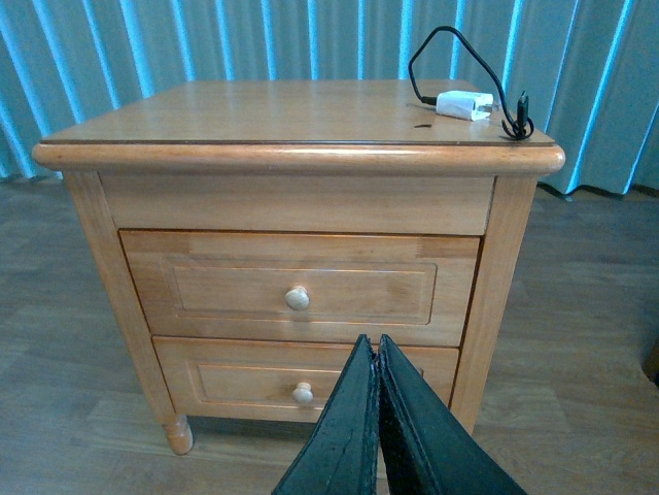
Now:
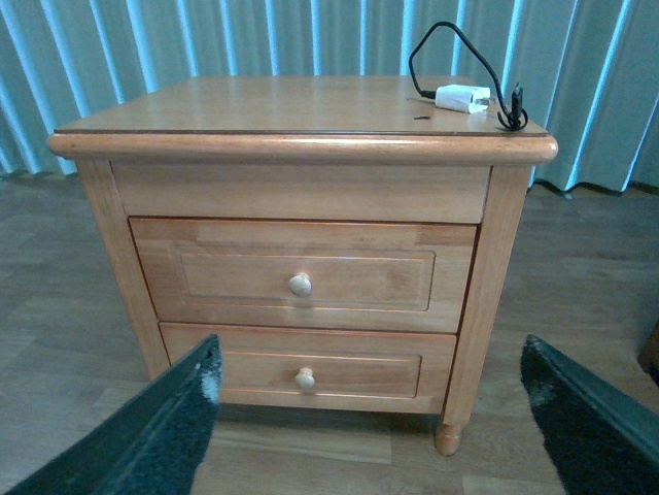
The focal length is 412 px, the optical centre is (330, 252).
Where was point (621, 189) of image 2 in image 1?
[622, 192]
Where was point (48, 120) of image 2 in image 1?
[43, 124]
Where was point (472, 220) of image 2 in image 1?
[475, 232]
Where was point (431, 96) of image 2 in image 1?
[432, 102]
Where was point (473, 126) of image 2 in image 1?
[475, 134]
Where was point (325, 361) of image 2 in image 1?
[324, 375]
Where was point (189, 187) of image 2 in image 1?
[182, 198]
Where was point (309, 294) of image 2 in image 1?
[307, 308]
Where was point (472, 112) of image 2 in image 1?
[474, 120]
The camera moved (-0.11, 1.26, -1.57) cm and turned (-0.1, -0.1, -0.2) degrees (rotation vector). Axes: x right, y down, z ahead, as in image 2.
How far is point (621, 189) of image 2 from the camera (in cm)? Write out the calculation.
In image 1: (622, 192)
Lens distortion: small
With the camera's turn undone = (622, 192) rotated by (0.1, 0.1, 0.2) degrees = (623, 192)
Shift in y = 192 − 189 = 3 px, too small to triangulate
Depth by eye ≈ 144.5 cm
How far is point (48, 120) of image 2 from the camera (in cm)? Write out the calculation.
In image 1: (43, 124)
Lens distortion: small
With the camera's turn undone = (43, 124) rotated by (0.1, 0.1, 0.2) degrees = (44, 122)
Shift in x = 44 − 48 = -4 px, too small to triangulate
Depth by eye ≈ 145.7 cm
